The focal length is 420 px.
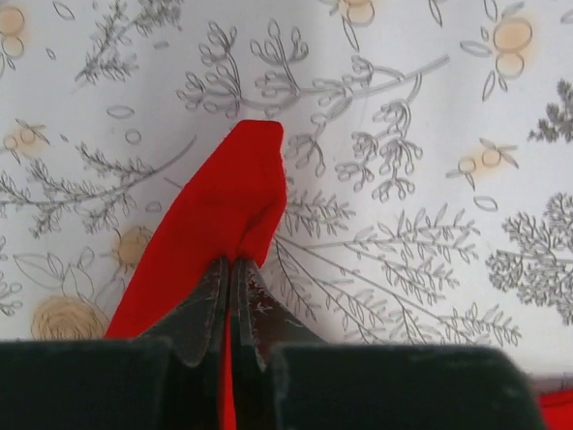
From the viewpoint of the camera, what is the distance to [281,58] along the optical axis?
159 mm

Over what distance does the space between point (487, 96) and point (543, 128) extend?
2.4cm

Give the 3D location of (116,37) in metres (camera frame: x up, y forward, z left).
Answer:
(0.070, 0.158, 0.067)

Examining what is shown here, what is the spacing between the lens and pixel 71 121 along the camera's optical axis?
0.165 meters

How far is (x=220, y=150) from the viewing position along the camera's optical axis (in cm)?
15.9

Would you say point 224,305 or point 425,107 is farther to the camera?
point 425,107

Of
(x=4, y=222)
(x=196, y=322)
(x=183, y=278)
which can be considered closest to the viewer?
(x=196, y=322)

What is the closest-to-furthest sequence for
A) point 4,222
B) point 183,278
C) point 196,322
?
point 196,322 < point 183,278 < point 4,222

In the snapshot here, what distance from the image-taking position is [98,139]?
166mm

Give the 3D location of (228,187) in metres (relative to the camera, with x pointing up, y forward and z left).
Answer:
(0.010, 0.155, 0.022)

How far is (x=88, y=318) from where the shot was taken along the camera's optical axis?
0.597 ft

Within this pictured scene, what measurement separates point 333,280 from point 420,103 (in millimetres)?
76

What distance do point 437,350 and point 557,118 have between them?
0.160 m

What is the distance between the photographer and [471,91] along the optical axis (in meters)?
0.160

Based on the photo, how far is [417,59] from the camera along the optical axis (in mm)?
158

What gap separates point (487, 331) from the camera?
0.583 ft

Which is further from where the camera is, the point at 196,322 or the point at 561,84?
the point at 561,84

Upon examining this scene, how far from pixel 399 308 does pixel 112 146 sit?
136 millimetres

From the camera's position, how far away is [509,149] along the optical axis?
0.536ft

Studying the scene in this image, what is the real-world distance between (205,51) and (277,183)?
58 millimetres

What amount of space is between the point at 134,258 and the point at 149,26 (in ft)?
0.312

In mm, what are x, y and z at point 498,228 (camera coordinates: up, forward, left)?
(-5, 169, -81)
